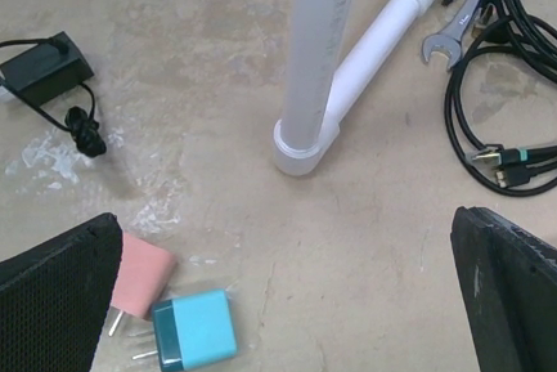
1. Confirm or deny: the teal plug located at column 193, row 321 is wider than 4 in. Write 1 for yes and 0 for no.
0
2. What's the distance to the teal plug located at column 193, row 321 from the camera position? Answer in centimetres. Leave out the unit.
32.5
